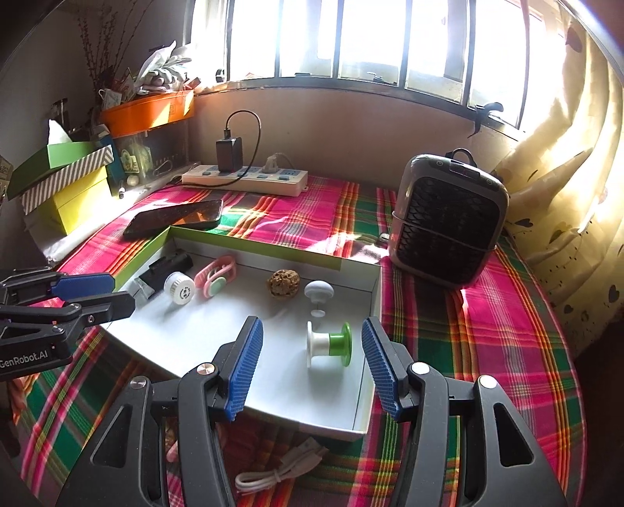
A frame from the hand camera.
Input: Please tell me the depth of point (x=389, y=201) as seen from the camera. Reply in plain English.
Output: The depth of point (x=389, y=201) is 16 in.
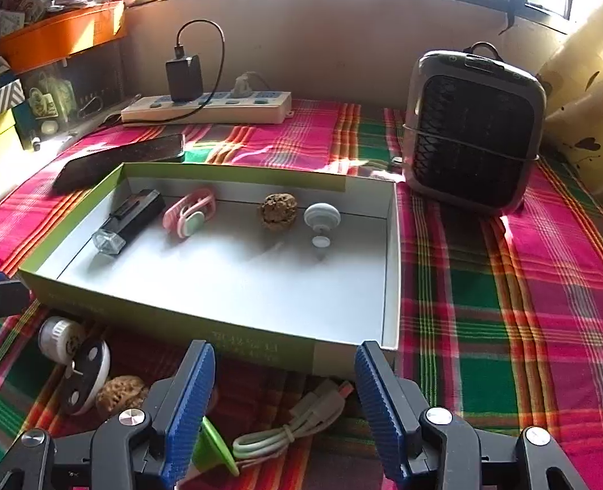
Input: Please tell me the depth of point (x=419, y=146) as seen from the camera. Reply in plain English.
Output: The depth of point (x=419, y=146) is 11 in.
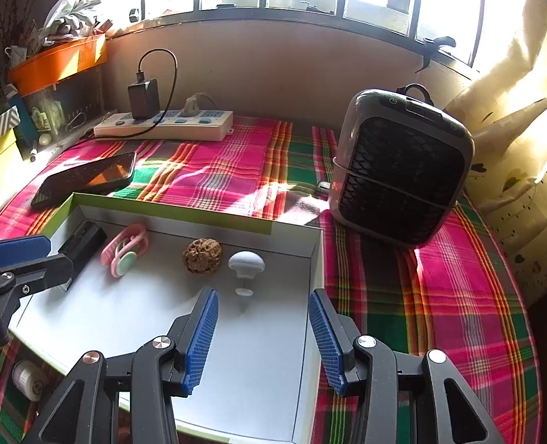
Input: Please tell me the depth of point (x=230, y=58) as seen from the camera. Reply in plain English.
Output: The depth of point (x=230, y=58) is 15 in.
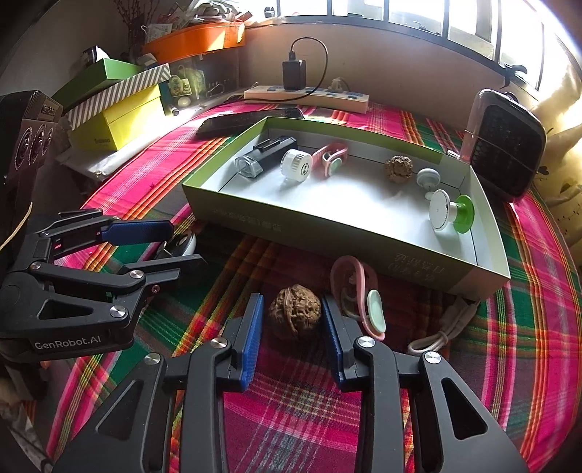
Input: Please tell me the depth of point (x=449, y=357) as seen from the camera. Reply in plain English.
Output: The depth of point (x=449, y=357) is 4 in.
